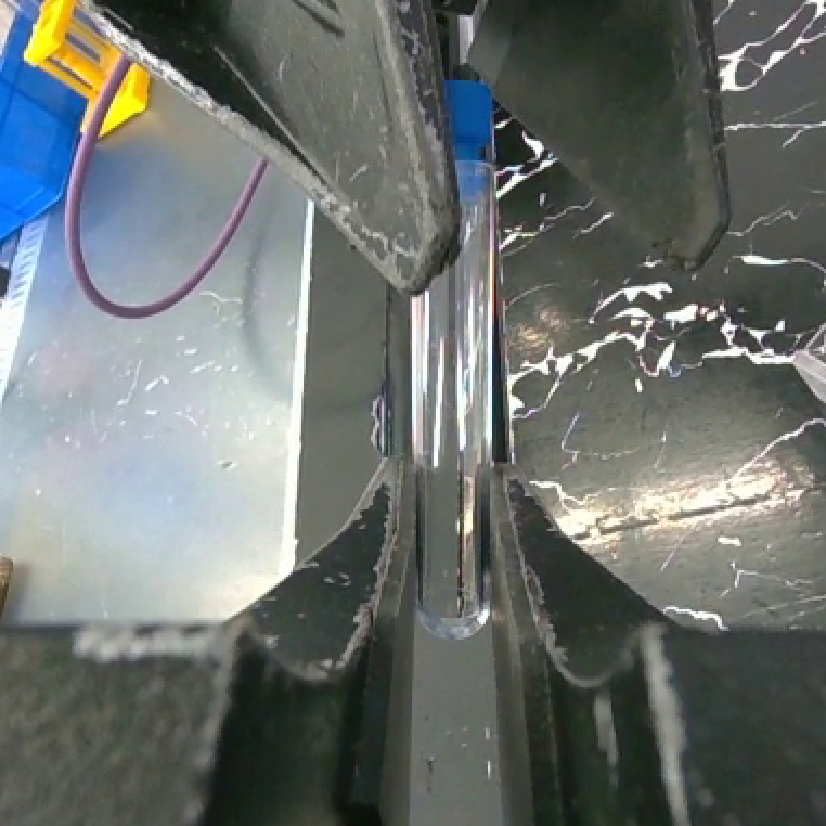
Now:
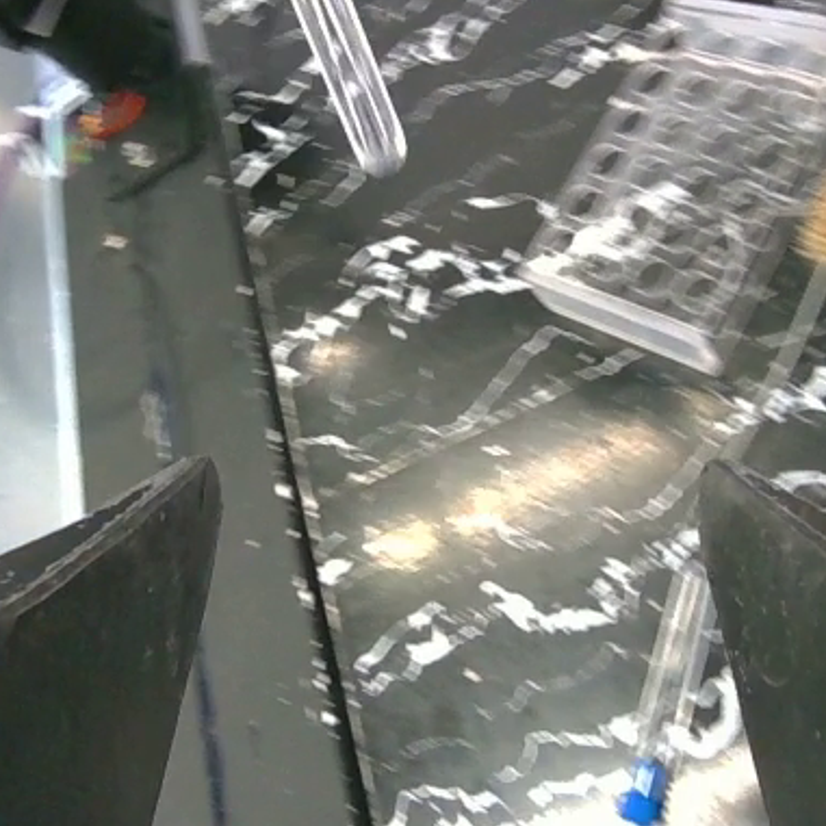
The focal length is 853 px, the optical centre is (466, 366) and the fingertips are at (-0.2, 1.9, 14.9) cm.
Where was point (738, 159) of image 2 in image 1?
out of view
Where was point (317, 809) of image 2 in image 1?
out of view
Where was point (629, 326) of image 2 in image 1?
out of view
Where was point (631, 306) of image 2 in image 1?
out of view
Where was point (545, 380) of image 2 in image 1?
[800, 475]
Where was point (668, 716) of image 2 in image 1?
out of view
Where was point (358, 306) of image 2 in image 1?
[596, 348]
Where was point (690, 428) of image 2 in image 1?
out of view
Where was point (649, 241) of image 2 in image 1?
out of view
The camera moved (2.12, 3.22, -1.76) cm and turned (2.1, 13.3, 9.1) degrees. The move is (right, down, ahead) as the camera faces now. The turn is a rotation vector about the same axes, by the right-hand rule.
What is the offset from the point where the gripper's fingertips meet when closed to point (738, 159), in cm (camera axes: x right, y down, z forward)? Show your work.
Match in image 1: out of view, so can't triangulate
Depth ≈ 33.8 cm
Right of the camera ≈ 10.9 cm
Down from the camera ≈ -8.3 cm
From the fingertips = (right, down, depth) - fingertips = (10.9, -8.3, 33.8) - (-0.2, 1.9, 14.9) = (11.1, -10.2, 18.9) cm
Between the fingers? no
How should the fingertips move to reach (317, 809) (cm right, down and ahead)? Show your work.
Match in image 1: out of view, so can't triangulate
Depth ≈ 32.2 cm
Right of the camera ≈ -5.7 cm
Down from the camera ≈ 16.9 cm
From the fingertips = (right, down, depth) - fingertips = (-5.7, 16.9, 32.2) - (-0.2, 1.9, 14.9) = (-5.5, 15.0, 17.3) cm
Between the fingers? no
